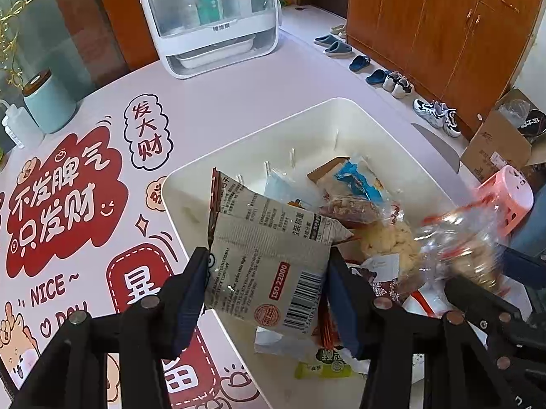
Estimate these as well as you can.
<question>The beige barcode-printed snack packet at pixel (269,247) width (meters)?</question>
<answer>0.051</answer>
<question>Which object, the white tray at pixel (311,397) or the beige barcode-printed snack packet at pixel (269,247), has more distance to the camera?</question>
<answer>white tray</answer>
